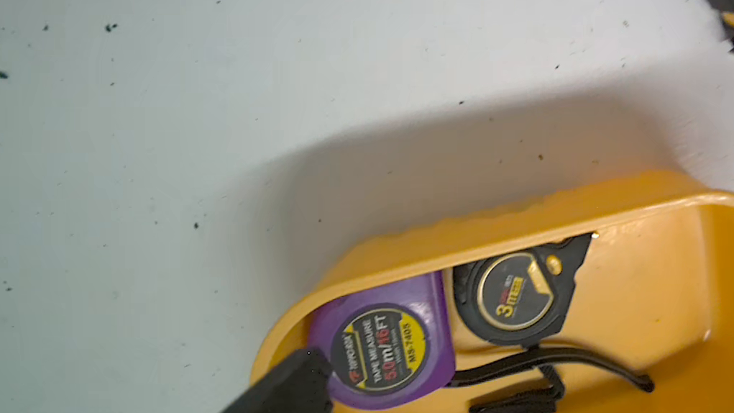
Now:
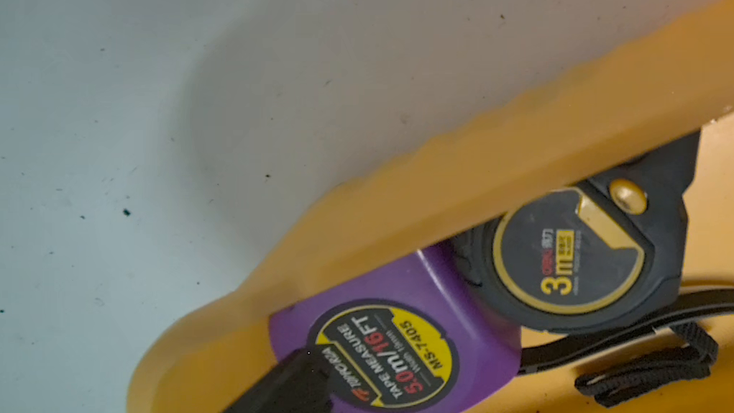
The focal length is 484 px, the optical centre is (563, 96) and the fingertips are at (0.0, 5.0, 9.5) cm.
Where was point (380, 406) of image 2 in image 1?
[362, 387]
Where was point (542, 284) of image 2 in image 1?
[497, 308]
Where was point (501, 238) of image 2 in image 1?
[486, 276]
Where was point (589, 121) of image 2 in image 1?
[553, 222]
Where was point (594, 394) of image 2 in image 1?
out of view
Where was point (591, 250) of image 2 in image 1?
[528, 292]
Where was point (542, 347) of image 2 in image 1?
[465, 371]
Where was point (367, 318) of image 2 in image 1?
[384, 318]
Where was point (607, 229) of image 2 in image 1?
[539, 281]
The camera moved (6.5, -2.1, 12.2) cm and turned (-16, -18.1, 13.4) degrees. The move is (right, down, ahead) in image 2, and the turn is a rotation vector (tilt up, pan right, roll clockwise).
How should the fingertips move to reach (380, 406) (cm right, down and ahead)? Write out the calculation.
Match in image 1: (362, 387)
Lens distortion: small
Corrected for the turn = (362, 387) rotated by (16, 18.1, -13.4) degrees = (583, 231)
Parallax in x = 583 − 380 = 203 px
Pixels from centre = 583 − 563 = 20 px
Depth = (focal length × move right − pixels from centre × move ahead) ÷ parallax = (484 × 6.5 − 20 × 12.2) ÷ 203 = (3146 − 244) ÷ 203 = 2902 ÷ 203 = 14.3 cm
Right of the camera ≈ -5.4 cm
Down from the camera ≈ 8.6 cm
Offset = (right, down, depth) − fingertips = (-5.4, 8.6, 14.3) − (0.0, 5.0, 9.5) = (-5.4, 3.6, 4.8) cm
Between the fingers? no
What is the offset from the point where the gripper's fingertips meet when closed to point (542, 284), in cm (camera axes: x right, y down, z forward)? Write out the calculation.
Match in image 1: (497, 308)
Lens distortion: small
Corrected for the turn = (497, 308) rotated by (16, 18.1, -13.4) degrees = (683, 155)
Parallax in x = 683 − 542 = 141 px
Pixels from centre = 683 − 563 = 120 px
Depth = (focal length × move right − pixels from centre × move ahead) ÷ parallax = (484 × 6.5 − 120 × 12.2) ÷ 141 = (3146 − 1464) ÷ 141 = 1682 ÷ 141 = 11.9 cm
Right of the camera ≈ -0.5 cm
Down from the camera ≈ 4.4 cm
Offset = (right, down, depth) − fingertips = (-0.5, 4.4, 11.9) − (0.0, 5.0, 9.5) = (-0.5, -0.6, 2.4) cm
Between the fingers? no
